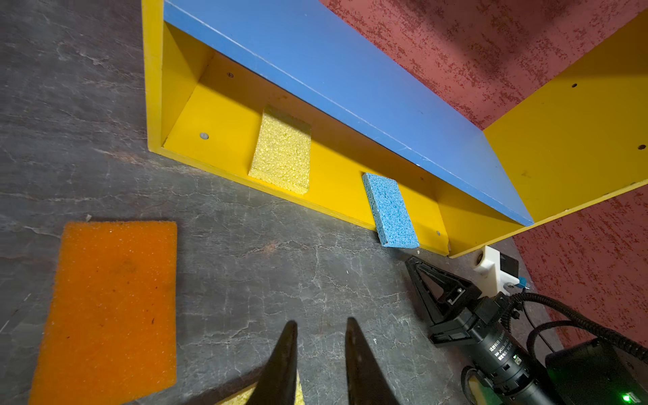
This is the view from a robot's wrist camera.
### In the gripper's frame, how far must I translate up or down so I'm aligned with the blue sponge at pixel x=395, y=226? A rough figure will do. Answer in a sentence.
You'd move 107 mm down.

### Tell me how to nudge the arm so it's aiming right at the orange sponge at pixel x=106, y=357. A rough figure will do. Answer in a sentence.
That's 136 mm left and 60 mm down.

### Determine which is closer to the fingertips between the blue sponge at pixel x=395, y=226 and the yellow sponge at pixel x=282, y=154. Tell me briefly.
Nearer: the yellow sponge

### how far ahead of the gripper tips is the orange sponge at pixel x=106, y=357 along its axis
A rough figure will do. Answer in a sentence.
It's 24 mm.

